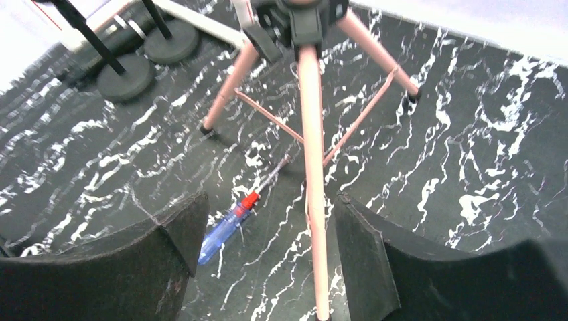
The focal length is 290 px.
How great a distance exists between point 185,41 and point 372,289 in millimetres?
597

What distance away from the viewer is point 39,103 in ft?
1.875

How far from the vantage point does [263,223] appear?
0.402 metres

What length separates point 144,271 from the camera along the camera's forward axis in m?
0.079

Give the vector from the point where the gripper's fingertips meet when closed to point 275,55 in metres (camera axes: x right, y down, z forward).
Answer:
(0.002, -0.087, 0.036)

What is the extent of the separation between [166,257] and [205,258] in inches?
12.16

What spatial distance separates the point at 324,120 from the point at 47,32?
672 millimetres

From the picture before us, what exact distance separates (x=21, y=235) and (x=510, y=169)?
28.50 inches

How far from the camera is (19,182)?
0.493 m

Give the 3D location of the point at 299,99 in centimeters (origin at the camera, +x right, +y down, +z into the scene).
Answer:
(2.5, -10.8, 48.7)

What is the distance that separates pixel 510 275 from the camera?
0.039m

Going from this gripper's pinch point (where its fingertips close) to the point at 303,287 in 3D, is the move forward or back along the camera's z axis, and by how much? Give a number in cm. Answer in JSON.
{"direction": "forward", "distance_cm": 21.0}

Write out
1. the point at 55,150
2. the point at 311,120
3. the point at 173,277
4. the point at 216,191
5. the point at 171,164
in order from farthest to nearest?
the point at 55,150 → the point at 171,164 → the point at 216,191 → the point at 311,120 → the point at 173,277

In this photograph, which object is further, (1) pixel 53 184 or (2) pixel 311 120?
(1) pixel 53 184

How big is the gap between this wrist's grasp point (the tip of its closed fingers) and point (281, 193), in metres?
0.269

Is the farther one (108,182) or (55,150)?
(55,150)

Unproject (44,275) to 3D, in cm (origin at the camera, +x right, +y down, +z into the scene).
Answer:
(-3.9, 1.8, 4.6)

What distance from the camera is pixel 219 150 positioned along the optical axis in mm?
464

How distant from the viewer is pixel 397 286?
68 millimetres

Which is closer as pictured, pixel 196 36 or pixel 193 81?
pixel 193 81

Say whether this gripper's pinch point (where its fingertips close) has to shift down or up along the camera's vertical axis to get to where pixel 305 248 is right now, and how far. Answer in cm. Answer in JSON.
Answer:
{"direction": "down", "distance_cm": 9.3}

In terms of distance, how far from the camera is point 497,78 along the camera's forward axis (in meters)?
0.453

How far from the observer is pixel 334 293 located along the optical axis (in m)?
0.351

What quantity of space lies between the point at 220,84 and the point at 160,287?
0.480 metres

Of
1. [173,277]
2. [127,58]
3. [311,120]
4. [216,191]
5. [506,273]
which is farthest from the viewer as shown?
[127,58]

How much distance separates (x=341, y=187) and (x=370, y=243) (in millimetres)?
327

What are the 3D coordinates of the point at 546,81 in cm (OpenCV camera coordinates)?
(39.9, -12.5, 43.7)
